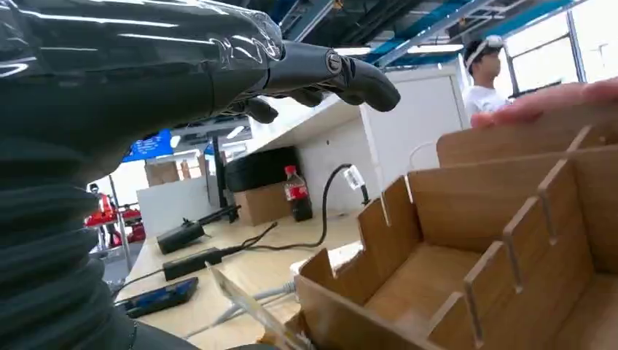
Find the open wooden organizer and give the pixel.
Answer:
[466, 270]

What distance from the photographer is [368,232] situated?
0.691 feet

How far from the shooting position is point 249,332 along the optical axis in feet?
1.004

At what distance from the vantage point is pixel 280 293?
1.267 ft
